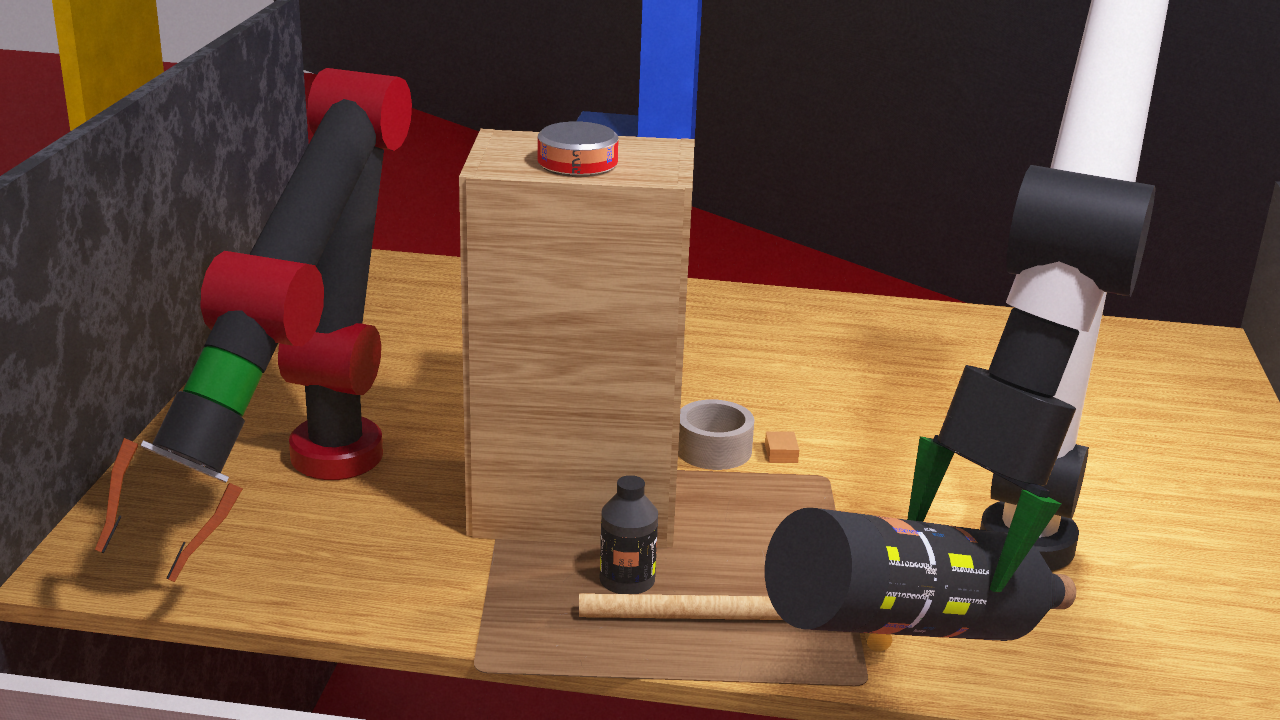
**Question:** Depth to the block @ <781, 447>, please. (in metres) Use a full sentence.
**Answer:** From the viewpoint of this photo, the block @ <781, 447> is 1.91 metres away.

**Question:** Which is the more distant of the bottle @ <904, 578> and the can @ <577, 149>? Use a full sentence.
**Answer:** In this photo, of the bottle @ <904, 578> and the can @ <577, 149>, the more distant one is the can.

**Question:** How far is the bottle @ <904, 578> from the block @ <781, 447>? (in metres) Use a full sentence.
**Answer:** Going straight from the bottle @ <904, 578> to the block @ <781, 447> covers 0.82 metres.

**Question:** depth of the surface at <536, 431>
(in metres) Use a full sentence.
**Answer:** The photo places the surface at <536, 431> at a depth of 1.67 metres.

**Question:** What's the distance to the surface at <566, 507> from the camera position? (in metres) Use a full sentence.
**Answer:** Measured from the camera, the surface at <566, 507> is 1.71 metres away.

